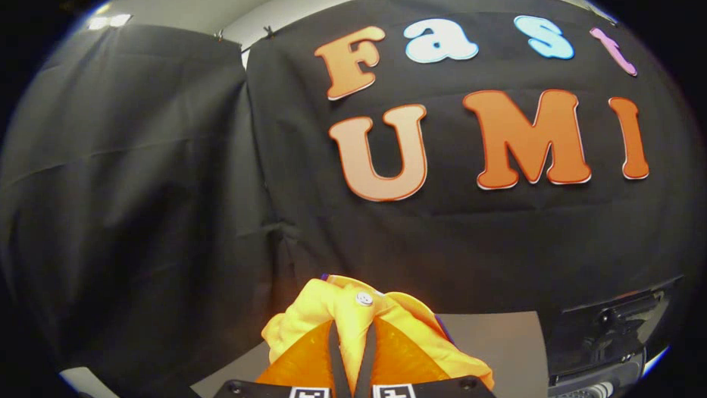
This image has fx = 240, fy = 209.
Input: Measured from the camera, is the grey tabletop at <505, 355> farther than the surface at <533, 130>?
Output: nope
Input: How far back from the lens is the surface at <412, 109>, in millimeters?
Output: approximately 671 mm
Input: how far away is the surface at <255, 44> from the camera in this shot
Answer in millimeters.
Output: approximately 795 mm
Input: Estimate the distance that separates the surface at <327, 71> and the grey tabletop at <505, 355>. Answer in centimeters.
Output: approximately 100.4 cm
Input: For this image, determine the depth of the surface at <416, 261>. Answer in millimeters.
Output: approximately 731 mm
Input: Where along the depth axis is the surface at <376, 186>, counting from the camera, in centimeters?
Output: approximately 75.9 cm
